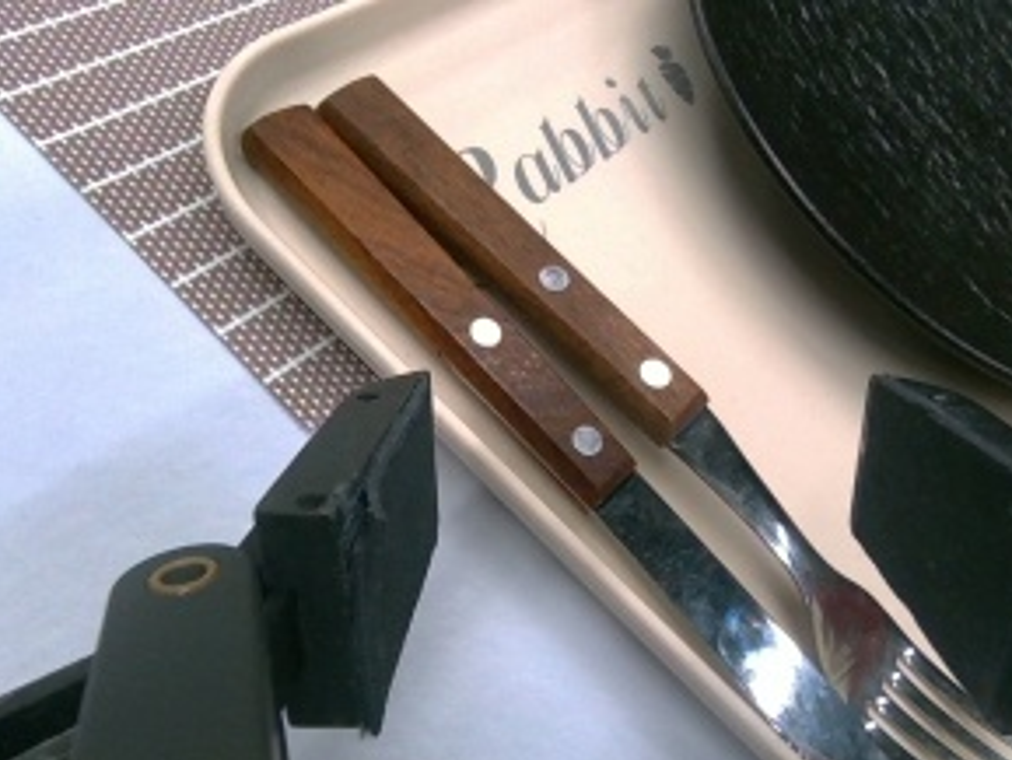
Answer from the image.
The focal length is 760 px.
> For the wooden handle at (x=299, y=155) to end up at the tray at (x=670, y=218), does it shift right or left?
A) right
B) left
A
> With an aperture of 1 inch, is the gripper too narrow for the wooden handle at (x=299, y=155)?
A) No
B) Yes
A
